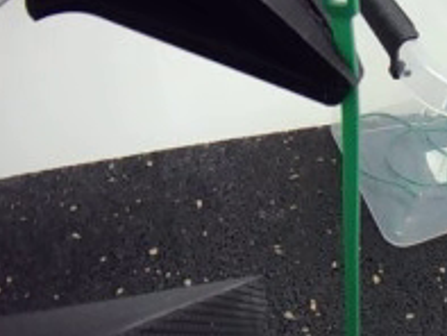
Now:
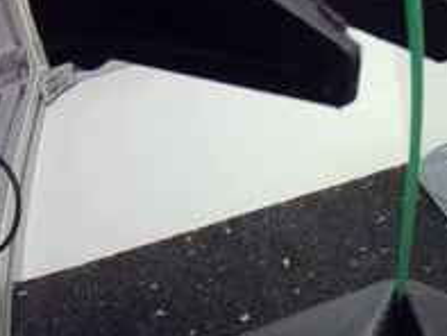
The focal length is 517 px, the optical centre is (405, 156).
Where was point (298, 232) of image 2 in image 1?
[215, 176]
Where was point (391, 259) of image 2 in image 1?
[297, 217]
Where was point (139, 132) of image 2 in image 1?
[81, 50]
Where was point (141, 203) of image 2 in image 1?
[72, 122]
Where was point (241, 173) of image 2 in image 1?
[171, 108]
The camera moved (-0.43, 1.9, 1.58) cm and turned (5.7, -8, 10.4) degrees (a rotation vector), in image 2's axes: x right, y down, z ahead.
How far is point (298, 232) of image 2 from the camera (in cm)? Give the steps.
Match in image 1: (215, 176)
Lens distortion: too large to triangulate
Depth ≈ 38.4 cm
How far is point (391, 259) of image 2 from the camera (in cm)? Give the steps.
Match in image 1: (297, 217)
Lens distortion: small
Without the rotation = (297, 217) rotated by (-5.7, 8, -10.4) degrees = (386, 280)
Parallax in y = 280 − 259 = 21 px
Pixels from centre = 280 − 156 = 124 px
Depth = (focal length × move down − pixels from centre × move ahead) ÷ parallax = (517 × 1.9 − 124 × 1.58) ÷ 21 = (982.3 − 195.92) ÷ 21 = 786.38 ÷ 21 = 37.4 cm
